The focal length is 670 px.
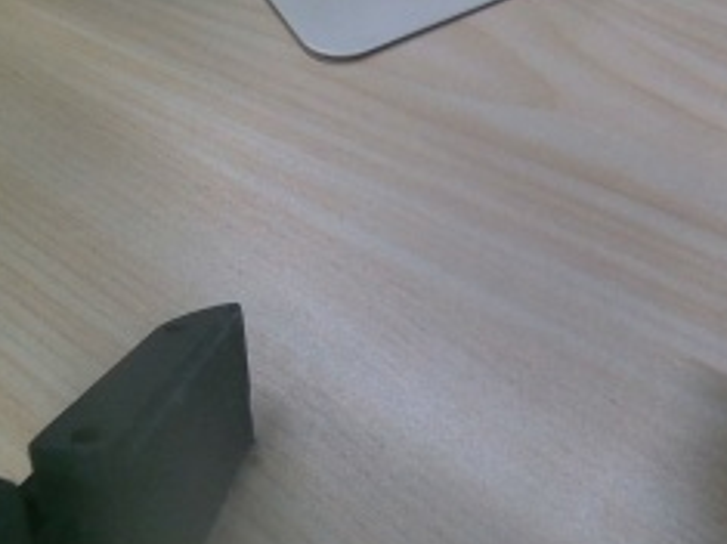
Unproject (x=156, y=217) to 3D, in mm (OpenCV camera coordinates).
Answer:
(-38, -10, 131)

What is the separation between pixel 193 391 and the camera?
69 mm

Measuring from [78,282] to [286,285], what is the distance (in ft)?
0.120

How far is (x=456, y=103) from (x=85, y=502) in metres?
0.107

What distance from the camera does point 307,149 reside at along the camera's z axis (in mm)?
136

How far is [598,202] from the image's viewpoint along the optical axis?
0.123 m

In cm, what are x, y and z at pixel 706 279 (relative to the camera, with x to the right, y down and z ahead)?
(6.0, 0.1, 11.2)

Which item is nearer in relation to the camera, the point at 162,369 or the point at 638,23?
the point at 162,369

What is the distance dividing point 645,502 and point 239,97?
110 millimetres

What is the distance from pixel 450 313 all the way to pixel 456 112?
0.152 feet

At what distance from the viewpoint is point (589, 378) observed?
105 mm

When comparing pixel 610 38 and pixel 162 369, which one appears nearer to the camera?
pixel 162 369

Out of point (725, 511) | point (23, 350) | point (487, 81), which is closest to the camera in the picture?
point (725, 511)

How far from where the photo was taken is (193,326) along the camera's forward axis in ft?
0.262

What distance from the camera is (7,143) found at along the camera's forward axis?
0.473 ft

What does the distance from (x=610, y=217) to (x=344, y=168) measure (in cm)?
5.1

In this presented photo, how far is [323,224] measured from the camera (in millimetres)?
126

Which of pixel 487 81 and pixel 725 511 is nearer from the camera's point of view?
pixel 725 511

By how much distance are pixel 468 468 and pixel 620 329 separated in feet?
0.115

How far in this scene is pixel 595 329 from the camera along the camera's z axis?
0.358ft

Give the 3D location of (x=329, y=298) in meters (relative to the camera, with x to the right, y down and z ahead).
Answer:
(-0.005, 0.005, 0.118)

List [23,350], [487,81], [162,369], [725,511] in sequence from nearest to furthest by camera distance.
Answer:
[162,369] → [725,511] → [23,350] → [487,81]

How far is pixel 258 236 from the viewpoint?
126 mm
